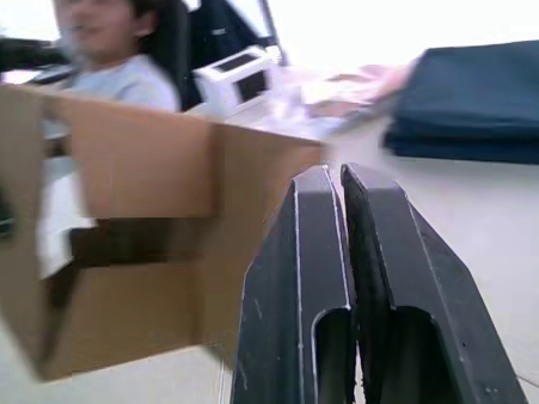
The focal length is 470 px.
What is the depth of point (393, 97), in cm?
66.3
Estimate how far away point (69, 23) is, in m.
0.88
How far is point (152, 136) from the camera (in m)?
0.15
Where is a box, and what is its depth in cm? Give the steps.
Pixel: (183, 190)
Opposite edges: (103, 365), (150, 110)
Apparent size = √((150 − 103)² + (365 − 110)²) = 259 px
Physical size ≈ 8.9 cm
Depth = focal length × physical size / apparent size = 470 × 8.9 / 259 = 16.2 cm
